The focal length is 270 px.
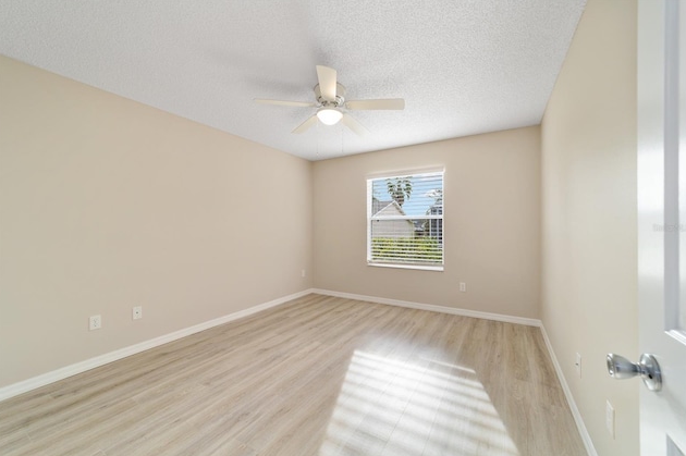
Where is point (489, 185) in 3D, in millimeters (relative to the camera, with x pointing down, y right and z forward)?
(-575, 1984, 3638)

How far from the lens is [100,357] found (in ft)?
8.03

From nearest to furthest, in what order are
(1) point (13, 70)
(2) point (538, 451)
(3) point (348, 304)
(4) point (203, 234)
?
1. (2) point (538, 451)
2. (1) point (13, 70)
3. (4) point (203, 234)
4. (3) point (348, 304)

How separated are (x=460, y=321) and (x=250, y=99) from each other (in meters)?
3.62

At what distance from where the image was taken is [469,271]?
376 centimetres

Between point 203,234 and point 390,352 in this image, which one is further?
point 203,234

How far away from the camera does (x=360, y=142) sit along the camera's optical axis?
3978 millimetres

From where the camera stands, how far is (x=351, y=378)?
2217 millimetres

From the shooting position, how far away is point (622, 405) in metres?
1.09

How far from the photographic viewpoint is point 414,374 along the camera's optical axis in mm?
2268

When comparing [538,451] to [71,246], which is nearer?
[538,451]

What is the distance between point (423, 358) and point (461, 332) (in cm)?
88

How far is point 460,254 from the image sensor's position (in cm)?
384

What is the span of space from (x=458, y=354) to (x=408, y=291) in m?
1.62

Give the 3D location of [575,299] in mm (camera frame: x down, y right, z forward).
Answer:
(463, 1497, 1730)

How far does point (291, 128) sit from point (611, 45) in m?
3.00

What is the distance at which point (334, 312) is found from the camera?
393cm

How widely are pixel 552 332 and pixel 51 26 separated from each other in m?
4.52

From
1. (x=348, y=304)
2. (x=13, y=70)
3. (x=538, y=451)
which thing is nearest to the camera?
(x=538, y=451)

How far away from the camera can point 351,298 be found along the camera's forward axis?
4698 mm

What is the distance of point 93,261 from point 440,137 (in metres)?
4.22

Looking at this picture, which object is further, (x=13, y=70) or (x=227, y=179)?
(x=227, y=179)

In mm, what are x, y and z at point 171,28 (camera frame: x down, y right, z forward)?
(-1310, -1128, 1763)
